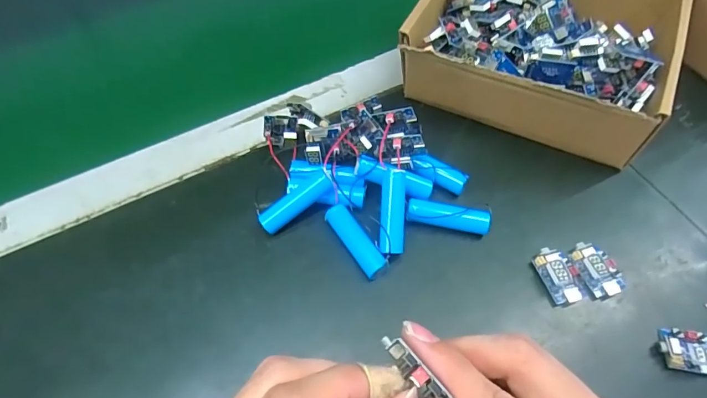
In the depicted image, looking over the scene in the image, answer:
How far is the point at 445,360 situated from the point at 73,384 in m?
0.199

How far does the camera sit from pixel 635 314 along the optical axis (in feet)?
0.822

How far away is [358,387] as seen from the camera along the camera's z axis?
0.145 metres

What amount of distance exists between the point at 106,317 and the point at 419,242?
0.186 metres

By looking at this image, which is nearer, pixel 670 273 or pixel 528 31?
pixel 670 273

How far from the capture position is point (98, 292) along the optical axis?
0.849 feet

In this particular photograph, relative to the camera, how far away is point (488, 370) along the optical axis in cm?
16.1

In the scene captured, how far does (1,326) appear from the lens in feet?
0.810

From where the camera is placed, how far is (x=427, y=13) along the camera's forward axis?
31.6 centimetres

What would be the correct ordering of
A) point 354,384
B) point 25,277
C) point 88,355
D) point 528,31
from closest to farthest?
1. point 354,384
2. point 88,355
3. point 25,277
4. point 528,31

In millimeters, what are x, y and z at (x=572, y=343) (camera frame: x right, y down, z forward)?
(120, 79, 244)

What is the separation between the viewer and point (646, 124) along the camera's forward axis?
0.847 feet

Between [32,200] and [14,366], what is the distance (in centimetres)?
11.2

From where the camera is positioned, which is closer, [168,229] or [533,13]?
[168,229]

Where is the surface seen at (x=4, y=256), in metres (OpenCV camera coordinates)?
(-0.218, 0.036, 0.279)

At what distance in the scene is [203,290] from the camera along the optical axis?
260mm

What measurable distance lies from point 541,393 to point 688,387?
139mm

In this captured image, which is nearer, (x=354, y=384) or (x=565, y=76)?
(x=354, y=384)

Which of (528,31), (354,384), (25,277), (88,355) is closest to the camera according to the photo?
(354,384)

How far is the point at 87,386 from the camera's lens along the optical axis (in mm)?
233

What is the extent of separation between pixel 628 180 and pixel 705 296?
0.081 meters

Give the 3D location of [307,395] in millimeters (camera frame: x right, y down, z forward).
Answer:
(-14, 60, 136)

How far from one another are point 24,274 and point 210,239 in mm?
112
